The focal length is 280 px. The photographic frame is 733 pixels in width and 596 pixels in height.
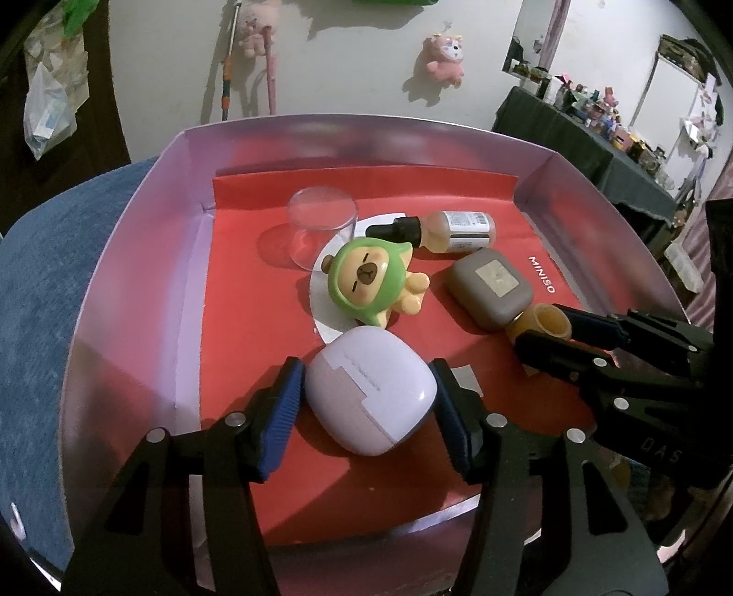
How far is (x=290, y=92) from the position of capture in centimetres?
90.7

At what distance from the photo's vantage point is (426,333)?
0.489 feet

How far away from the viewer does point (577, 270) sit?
0.20 m

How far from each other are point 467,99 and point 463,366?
1391 mm

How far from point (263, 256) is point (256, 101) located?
1.14 m

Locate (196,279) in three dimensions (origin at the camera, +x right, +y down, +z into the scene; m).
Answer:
(-0.099, -0.007, 0.147)

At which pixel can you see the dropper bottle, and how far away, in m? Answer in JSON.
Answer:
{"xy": [440, 232], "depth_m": 0.169}

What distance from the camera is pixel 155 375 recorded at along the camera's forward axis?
94mm

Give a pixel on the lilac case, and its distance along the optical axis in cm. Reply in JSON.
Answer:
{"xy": [369, 388], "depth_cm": 9.8}

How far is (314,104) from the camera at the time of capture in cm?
98.5

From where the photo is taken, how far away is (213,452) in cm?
5.9

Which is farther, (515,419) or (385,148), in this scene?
(385,148)

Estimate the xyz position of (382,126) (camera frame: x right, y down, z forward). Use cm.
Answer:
(1.3, -11.2, 16.7)

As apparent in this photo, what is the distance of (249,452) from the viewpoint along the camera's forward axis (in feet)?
0.22

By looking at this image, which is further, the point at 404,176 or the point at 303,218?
the point at 404,176

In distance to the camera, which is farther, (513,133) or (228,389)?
(513,133)

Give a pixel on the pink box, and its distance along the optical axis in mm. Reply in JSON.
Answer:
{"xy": [138, 257], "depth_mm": 92}

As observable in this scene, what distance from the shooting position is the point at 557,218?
21.8 cm

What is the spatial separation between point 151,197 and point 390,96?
4.084 feet

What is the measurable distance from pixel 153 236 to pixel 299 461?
4.82 inches

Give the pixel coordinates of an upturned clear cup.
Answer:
(321, 220)
